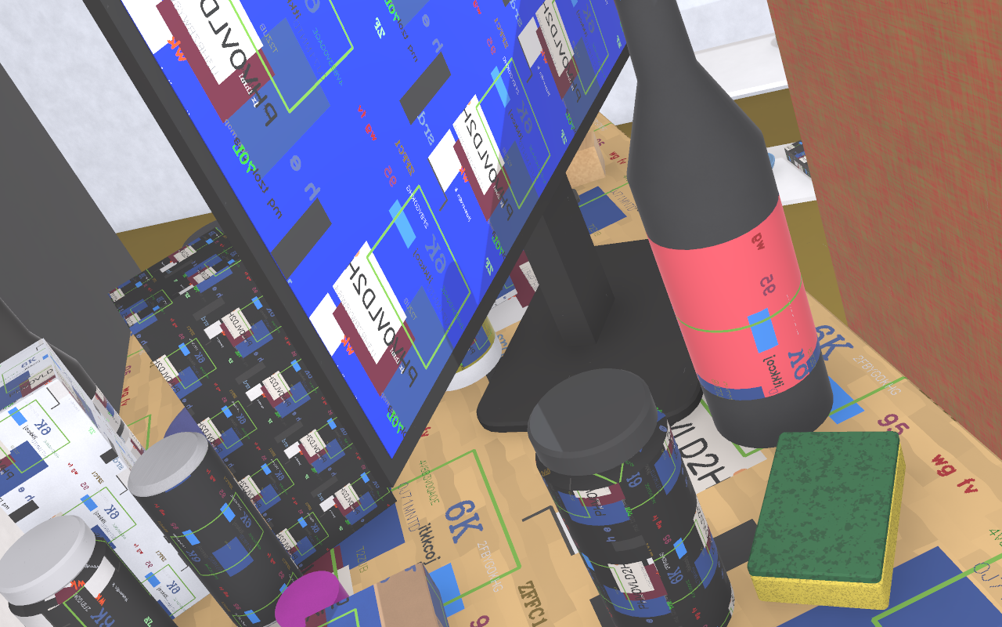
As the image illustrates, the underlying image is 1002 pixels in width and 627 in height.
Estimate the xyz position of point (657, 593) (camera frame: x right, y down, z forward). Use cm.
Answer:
(7.6, 13.6, 50.1)

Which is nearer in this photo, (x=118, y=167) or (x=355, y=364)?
(x=355, y=364)

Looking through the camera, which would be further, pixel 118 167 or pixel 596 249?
pixel 118 167

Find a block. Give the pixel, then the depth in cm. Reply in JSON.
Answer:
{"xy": [586, 163], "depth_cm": 99.3}

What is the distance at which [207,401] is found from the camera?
62.9 centimetres

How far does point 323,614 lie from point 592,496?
23.0 centimetres

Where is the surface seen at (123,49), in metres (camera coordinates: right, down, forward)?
(-0.143, -0.100, 0.392)

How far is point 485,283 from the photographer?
2.002 ft

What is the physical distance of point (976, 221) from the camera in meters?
1.002

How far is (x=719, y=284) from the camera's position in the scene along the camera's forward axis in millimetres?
565

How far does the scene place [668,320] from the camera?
2.482 ft

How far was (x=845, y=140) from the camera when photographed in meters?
1.204

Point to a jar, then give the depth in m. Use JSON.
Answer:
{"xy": [629, 501], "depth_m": 0.469}

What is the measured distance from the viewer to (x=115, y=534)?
2.199ft

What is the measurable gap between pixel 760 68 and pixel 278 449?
2045 mm

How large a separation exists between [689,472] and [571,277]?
173mm

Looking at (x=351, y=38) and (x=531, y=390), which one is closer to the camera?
(x=351, y=38)

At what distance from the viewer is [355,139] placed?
51.0 centimetres
